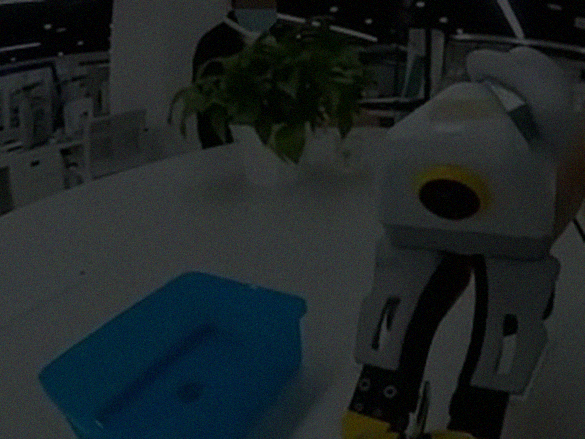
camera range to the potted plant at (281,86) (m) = 0.650
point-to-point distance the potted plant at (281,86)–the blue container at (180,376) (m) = 0.508
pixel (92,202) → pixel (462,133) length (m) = 0.861
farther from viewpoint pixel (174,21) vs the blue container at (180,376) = pixel (174,21)
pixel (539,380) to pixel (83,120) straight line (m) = 3.594
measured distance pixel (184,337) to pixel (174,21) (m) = 3.304
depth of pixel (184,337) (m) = 0.318
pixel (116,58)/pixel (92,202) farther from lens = pixel (116,58)
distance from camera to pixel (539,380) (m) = 0.227
